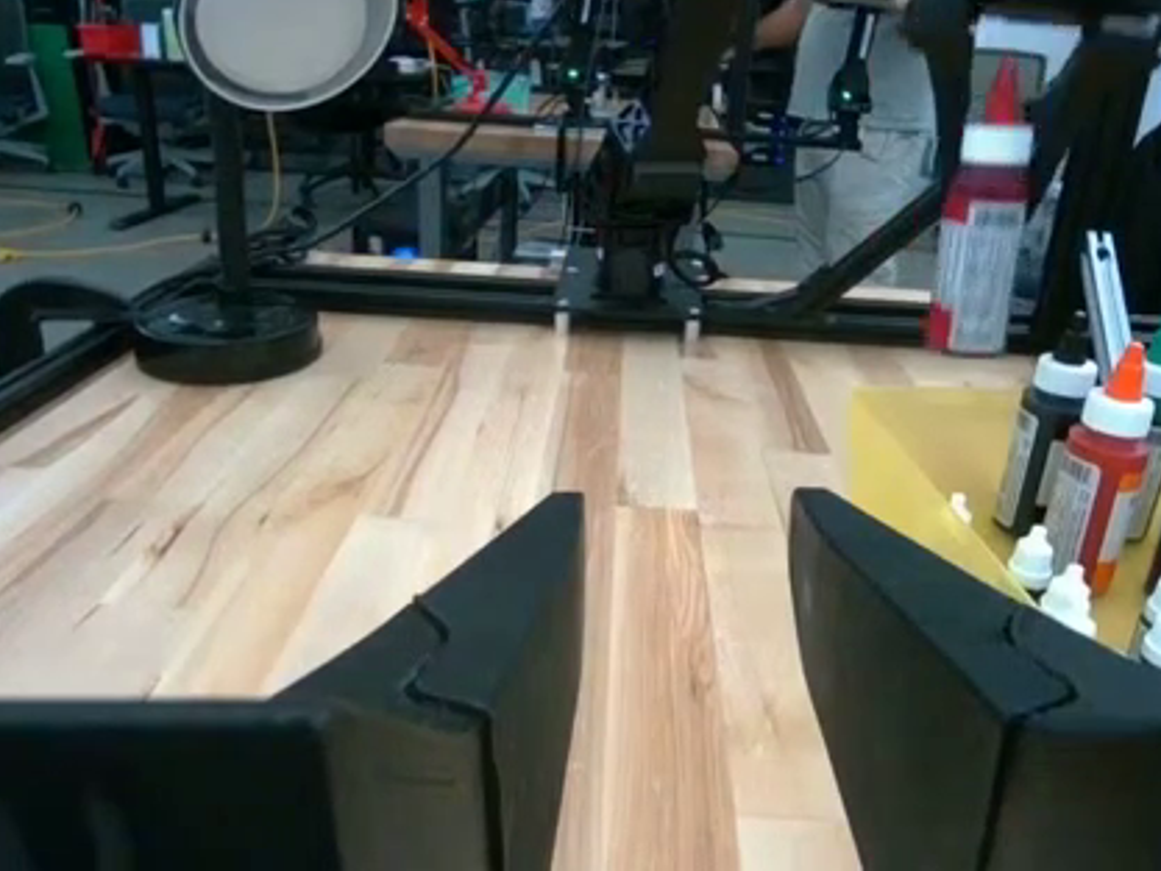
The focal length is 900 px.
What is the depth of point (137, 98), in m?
3.550
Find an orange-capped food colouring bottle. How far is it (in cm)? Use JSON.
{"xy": [1098, 485], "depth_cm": 41.0}
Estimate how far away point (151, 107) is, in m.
3.623
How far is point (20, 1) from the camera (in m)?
3.607
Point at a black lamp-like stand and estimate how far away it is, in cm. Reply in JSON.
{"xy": [221, 338], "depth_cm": 60.5}
